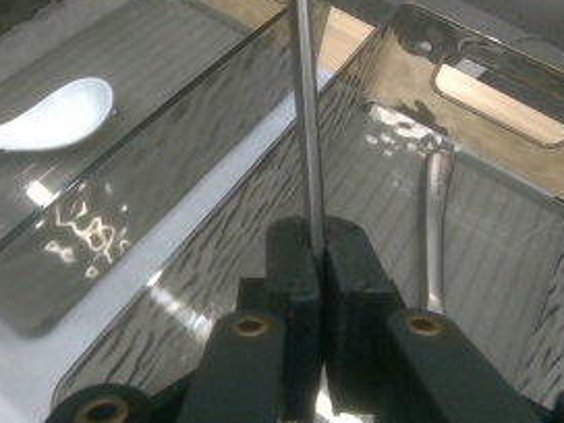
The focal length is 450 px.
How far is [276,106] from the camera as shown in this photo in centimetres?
30.4

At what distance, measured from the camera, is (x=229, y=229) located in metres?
0.188

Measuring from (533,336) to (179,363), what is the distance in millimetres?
183

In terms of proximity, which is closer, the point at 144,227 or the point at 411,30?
the point at 144,227

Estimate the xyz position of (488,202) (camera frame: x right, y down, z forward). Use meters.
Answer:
(0.128, -0.006, 0.283)

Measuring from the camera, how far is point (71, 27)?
31.3 centimetres

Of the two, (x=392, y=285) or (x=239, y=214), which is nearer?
(x=392, y=285)

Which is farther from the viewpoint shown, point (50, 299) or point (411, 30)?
point (411, 30)

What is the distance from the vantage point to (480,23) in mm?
1538

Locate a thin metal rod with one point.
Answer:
(303,106)

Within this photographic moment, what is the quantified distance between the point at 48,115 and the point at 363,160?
191 mm

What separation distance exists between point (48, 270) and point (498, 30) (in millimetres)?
1697

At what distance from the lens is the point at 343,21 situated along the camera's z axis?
1.256 feet

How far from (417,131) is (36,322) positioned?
25.0 cm

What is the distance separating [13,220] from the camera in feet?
0.779

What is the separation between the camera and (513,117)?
272mm

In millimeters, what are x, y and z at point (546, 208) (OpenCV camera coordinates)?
(165, -2, 285)

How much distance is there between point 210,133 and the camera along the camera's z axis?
24.3 centimetres
